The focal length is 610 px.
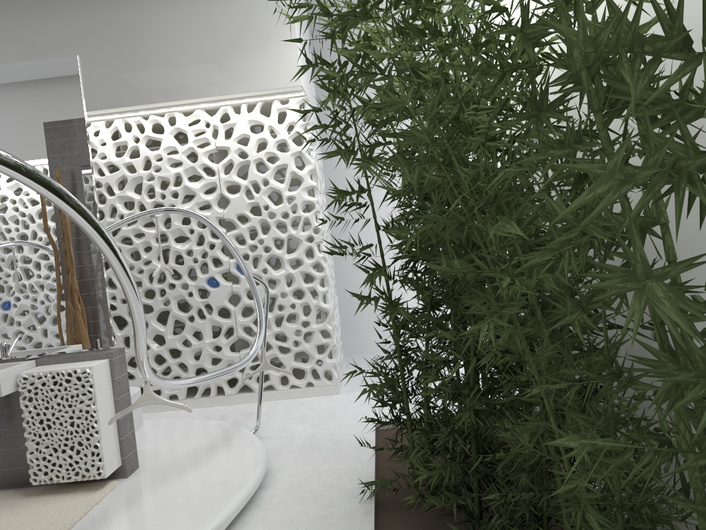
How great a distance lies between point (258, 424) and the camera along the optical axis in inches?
204

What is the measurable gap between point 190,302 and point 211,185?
1248mm

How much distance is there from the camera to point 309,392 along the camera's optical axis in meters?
6.40

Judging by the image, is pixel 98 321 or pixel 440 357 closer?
pixel 440 357

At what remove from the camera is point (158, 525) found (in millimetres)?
3278

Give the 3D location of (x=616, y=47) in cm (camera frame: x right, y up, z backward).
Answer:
(37, 31, -86)

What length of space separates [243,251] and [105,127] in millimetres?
1994

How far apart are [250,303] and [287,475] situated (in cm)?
248

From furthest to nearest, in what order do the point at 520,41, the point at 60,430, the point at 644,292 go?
the point at 60,430 > the point at 520,41 > the point at 644,292

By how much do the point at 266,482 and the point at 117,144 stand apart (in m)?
4.04

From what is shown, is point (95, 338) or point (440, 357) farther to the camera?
point (95, 338)

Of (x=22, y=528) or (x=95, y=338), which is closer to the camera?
(x=22, y=528)

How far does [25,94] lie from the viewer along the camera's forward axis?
413 cm

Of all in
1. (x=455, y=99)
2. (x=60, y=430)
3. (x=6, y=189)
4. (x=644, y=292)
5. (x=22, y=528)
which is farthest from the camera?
(x=6, y=189)

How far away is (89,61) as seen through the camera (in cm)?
597

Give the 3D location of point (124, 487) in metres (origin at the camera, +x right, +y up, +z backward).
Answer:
(-1.46, -1.42, -3.91)

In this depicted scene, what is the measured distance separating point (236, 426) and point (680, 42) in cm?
469

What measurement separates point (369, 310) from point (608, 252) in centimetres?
728

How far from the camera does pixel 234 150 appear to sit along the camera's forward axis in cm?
634

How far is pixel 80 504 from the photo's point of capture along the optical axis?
12.0ft

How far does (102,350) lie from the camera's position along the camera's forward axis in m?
4.20

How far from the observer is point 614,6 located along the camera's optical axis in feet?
2.97

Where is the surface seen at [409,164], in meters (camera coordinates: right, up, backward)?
(0.14, 0.24, -1.47)
